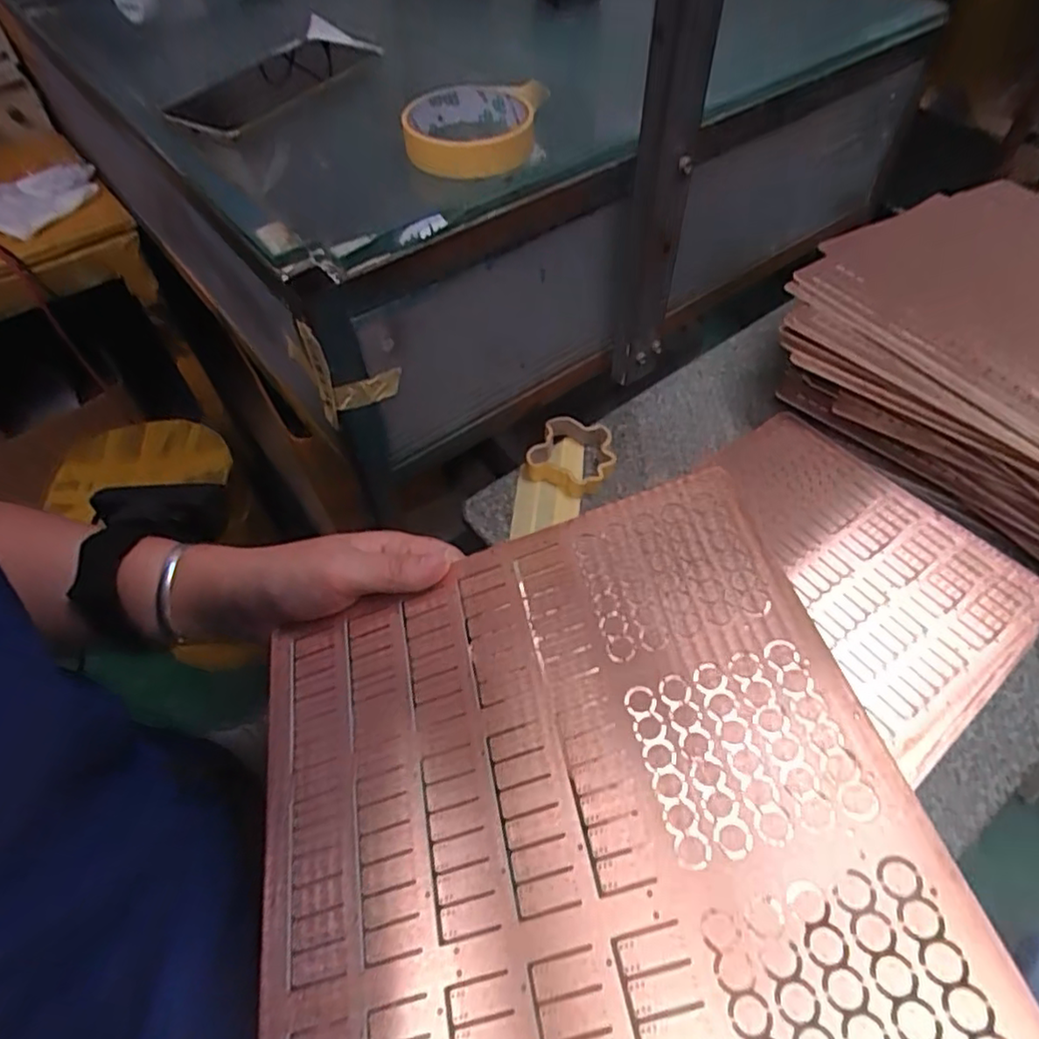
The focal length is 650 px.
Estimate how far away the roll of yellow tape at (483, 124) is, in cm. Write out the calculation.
Edges: (402, 112), (543, 103)
Physical size ≈ 9.2 cm
Size in pixels = sqrt((543 - 402)^2 + (112 - 103)^2) = 141 px
Distance from the camera = focal length * physical size / size in pixels = 650 * 9.2 / 141 = 42.4 cm
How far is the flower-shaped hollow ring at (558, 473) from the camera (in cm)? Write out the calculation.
Edges: (529, 448), (604, 478)
Physical size ≈ 7.1 cm
Size in pixels = sqrt((604 - 529)^2 + (478 - 448)^2) = 81 px
Distance from the camera = focal length * physical size / size in pixels = 650 * 7.1 / 81 = 57.0 cm
